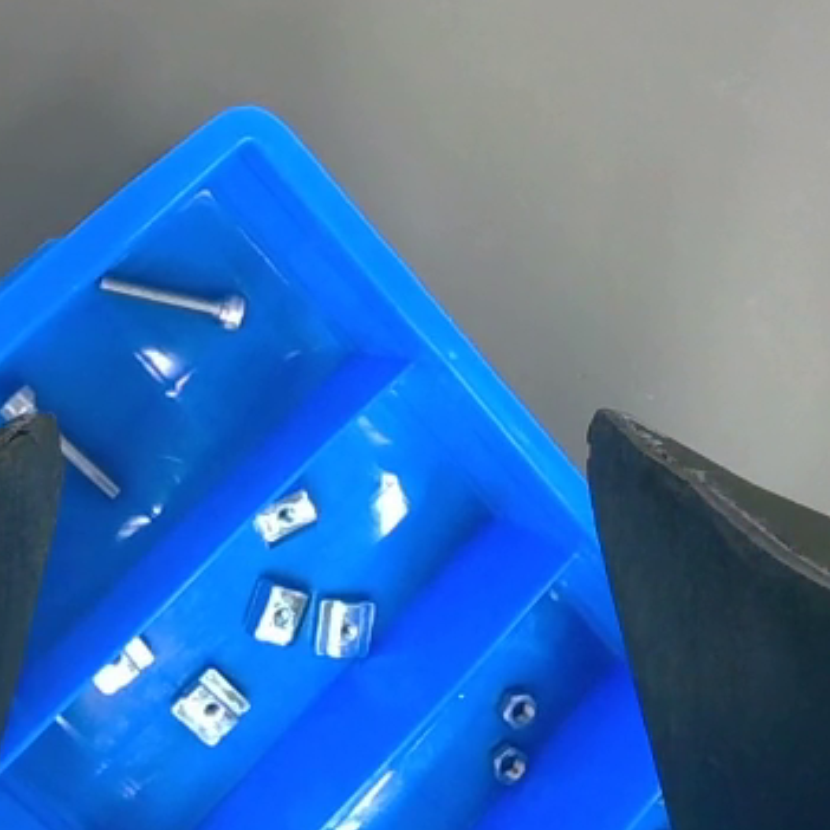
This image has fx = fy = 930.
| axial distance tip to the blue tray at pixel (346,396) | 8.9 cm |
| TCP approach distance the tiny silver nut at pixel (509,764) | 1.4 cm |
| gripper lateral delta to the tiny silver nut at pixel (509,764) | 7.3 cm to the right |
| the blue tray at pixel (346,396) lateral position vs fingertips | 0.8 cm to the right |
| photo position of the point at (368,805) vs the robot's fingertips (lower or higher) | lower |
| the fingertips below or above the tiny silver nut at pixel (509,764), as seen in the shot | above |
